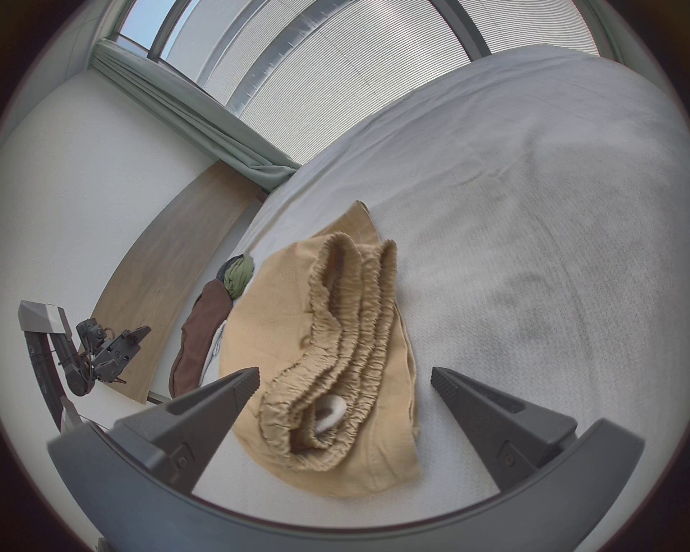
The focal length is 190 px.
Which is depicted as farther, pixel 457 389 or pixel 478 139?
pixel 478 139

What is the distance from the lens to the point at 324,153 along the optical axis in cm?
81.0

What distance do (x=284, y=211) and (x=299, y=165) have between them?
77.7 cm

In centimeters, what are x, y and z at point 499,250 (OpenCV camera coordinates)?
(9.2, -1.5, 9.1)

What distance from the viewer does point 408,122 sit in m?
0.323

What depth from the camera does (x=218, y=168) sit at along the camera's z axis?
102.1cm

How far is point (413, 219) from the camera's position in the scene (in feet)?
0.515

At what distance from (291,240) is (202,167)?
1236 mm

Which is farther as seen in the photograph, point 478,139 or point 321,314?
point 478,139

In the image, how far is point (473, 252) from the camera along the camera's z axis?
0.103m

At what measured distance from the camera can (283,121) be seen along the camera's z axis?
901 mm

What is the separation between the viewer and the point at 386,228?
17.5 centimetres

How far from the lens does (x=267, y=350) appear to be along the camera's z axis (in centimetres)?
15.9

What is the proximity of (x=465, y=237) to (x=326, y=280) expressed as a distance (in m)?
0.099

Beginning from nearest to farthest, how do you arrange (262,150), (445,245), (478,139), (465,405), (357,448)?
(465,405) → (357,448) → (445,245) → (478,139) → (262,150)

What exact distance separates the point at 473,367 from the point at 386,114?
2.505 feet

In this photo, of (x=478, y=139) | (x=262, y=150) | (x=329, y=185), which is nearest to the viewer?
(x=478, y=139)

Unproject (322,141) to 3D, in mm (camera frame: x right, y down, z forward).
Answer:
(-139, -854, 1015)

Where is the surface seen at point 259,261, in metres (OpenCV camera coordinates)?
(-0.217, -0.037, 0.449)

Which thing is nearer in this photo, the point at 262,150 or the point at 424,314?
the point at 424,314

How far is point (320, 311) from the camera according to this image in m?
0.116

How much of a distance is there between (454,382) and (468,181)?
156 millimetres
